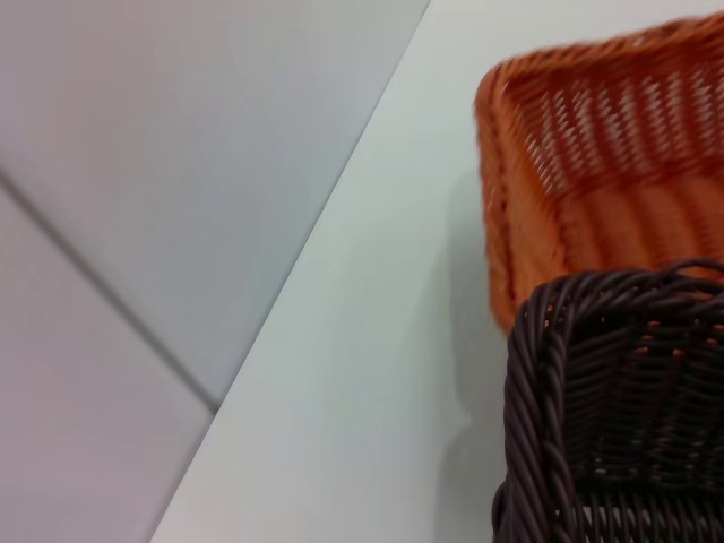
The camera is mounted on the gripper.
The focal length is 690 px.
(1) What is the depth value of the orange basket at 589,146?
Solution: 0.483 m
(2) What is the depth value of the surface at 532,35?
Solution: 0.631 m
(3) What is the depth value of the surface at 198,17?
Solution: 0.404 m
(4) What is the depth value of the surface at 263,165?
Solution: 0.488 m
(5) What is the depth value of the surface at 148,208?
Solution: 0.391 m
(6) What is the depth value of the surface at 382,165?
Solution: 0.593 m
